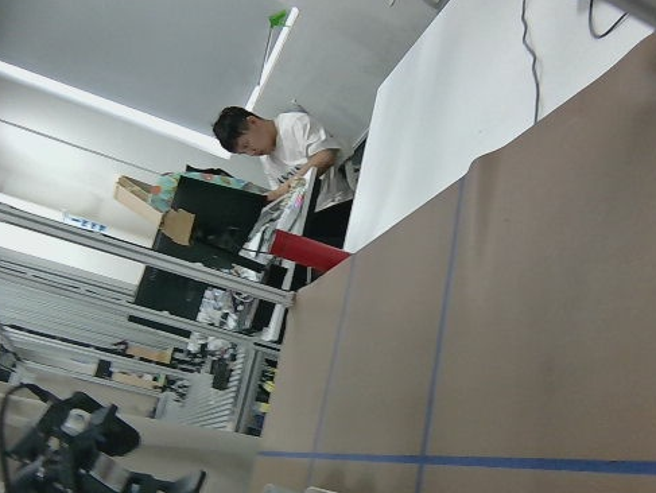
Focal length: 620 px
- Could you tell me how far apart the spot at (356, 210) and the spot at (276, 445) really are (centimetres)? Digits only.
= 66.3
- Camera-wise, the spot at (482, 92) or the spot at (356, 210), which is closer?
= spot at (482, 92)
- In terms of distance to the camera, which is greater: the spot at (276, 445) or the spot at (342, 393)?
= spot at (276, 445)
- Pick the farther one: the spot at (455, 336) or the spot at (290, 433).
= spot at (290, 433)
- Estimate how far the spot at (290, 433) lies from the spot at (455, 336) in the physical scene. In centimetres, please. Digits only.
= 62.7
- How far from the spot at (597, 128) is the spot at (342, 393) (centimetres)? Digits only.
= 62.7
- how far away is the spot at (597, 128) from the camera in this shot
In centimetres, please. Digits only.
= 63.5
